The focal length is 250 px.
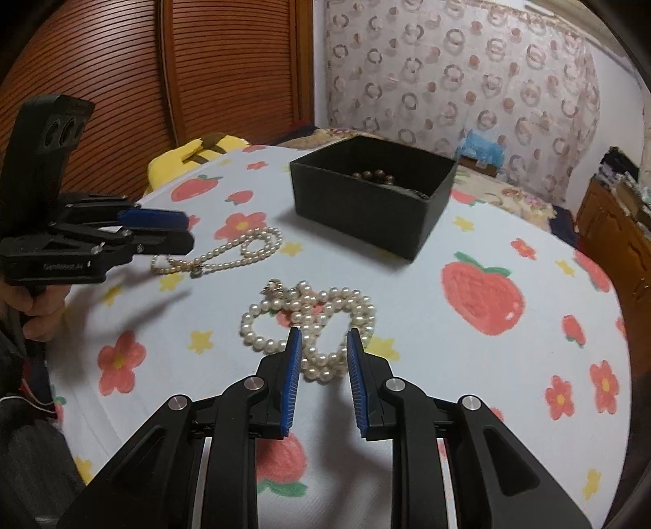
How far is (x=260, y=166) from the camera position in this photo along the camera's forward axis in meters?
0.354

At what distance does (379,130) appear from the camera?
1878mm

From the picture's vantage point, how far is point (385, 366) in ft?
0.303

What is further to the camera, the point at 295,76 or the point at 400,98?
the point at 400,98

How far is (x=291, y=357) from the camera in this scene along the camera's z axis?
0.092 m

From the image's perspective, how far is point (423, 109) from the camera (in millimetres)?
1554

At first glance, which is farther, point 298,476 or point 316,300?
point 316,300

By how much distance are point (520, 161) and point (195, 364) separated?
7.187 feet

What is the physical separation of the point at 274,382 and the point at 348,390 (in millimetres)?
63

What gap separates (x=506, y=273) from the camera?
184 millimetres

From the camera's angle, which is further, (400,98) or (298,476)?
(400,98)

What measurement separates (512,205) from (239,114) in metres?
1.275

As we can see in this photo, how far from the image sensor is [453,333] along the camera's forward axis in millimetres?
148

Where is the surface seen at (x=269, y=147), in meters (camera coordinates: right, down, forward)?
(-0.106, -0.244, 0.429)

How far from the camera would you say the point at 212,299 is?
0.572 ft

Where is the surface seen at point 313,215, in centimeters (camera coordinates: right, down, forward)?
(-1.1, -5.6, 23.4)

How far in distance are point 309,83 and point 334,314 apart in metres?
2.280

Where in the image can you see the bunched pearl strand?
[313,318]
